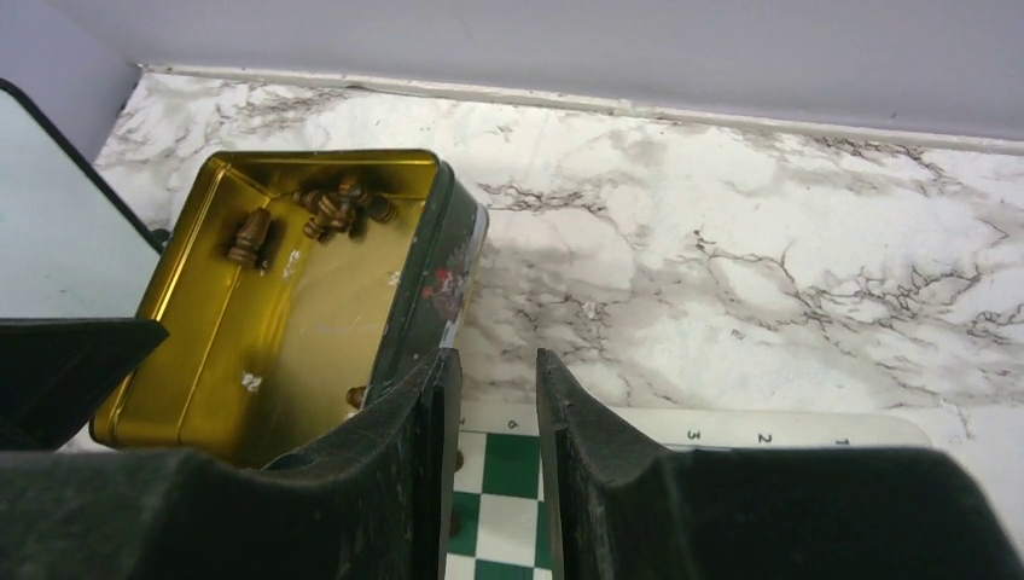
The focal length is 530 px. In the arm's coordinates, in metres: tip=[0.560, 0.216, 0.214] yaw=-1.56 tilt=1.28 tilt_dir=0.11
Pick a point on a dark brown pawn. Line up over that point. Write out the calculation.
Dark brown pawn: at (250, 236)
Spot straight below the gripper: (605, 436)
Gap right in the image ≈ -0.192 m
Gap up in the image ≈ 0.114 m
Image right, in the arm's axes = (cos(yaw), sin(yaw)) = (cos(-1.56), sin(-1.56)) = (0.011, -1.000)
Image up, in the arm's axes = (-sin(yaw), cos(yaw)) = (1.000, 0.011)
Move = gap right × image right + gap up × image up = -0.192 × (0.011, -1.000) + 0.114 × (1.000, 0.011) = (0.112, 0.193) m
Goal = tip + move = (0.560, 0.216) + (0.112, 0.193) = (0.672, 0.409) m
Length of the move = √(0.112² + 0.193²) = 0.223 m
Lined up before the move (within 0.02 m)? 0.223 ≥ 0.02, so no
